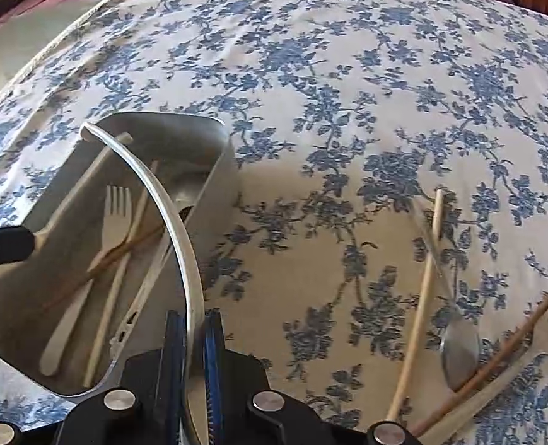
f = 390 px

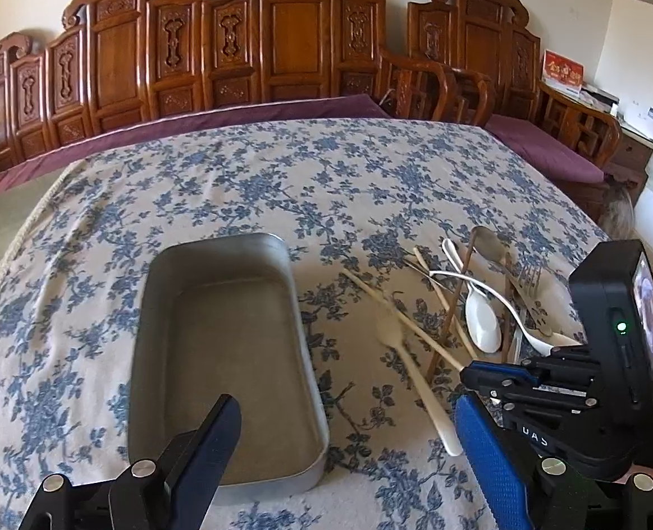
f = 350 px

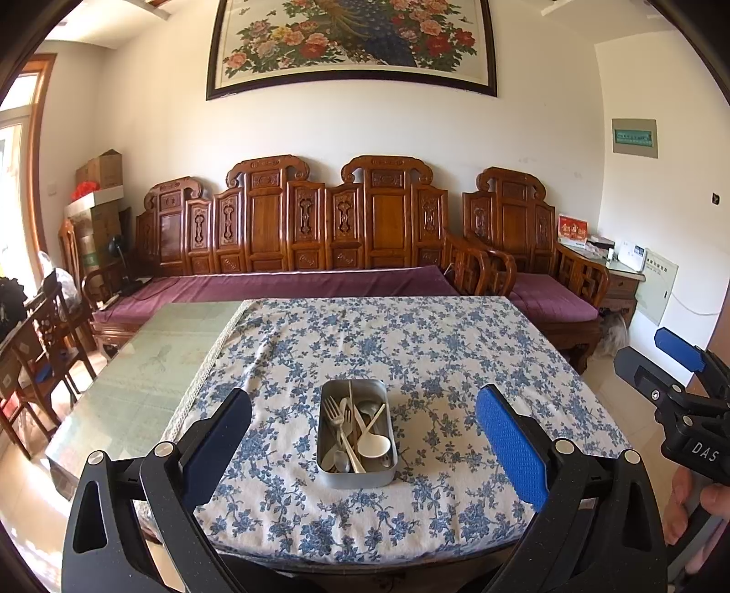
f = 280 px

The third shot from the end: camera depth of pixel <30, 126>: 0.389m
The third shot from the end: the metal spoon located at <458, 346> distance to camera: 0.211m
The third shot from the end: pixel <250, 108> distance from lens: 0.358m
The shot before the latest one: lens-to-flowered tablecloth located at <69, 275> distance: 0.339m
